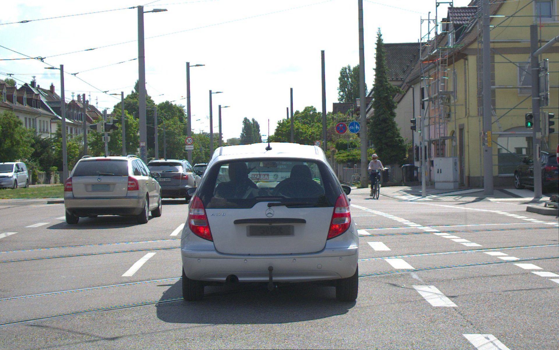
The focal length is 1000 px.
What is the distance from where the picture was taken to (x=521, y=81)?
4437 cm

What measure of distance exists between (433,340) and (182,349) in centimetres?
207

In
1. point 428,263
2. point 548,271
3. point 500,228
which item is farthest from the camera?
point 500,228

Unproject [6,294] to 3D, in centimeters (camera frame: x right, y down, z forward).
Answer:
(-291, 132, 1074)

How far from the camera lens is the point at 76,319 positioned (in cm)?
887

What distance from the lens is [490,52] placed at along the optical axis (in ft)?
146

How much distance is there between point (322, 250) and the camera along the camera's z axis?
29.9ft

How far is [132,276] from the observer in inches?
479

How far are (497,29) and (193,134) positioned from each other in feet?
106

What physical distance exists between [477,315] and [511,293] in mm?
1519

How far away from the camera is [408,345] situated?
7887 mm

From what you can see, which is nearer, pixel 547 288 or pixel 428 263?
pixel 547 288

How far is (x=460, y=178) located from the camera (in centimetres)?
4380

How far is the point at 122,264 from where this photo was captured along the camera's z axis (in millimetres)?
13622

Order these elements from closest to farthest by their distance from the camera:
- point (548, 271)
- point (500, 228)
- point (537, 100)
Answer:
point (548, 271), point (500, 228), point (537, 100)

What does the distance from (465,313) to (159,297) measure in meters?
3.17

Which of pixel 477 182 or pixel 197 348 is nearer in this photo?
pixel 197 348

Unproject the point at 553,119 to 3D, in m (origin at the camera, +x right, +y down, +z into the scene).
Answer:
(10.18, -1.90, 36.76)

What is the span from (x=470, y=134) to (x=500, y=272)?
3499cm

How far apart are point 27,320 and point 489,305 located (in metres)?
4.46

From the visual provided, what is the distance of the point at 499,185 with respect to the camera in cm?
3922

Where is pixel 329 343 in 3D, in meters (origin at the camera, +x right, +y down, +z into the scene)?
(0.42, 1.37, 8.05)
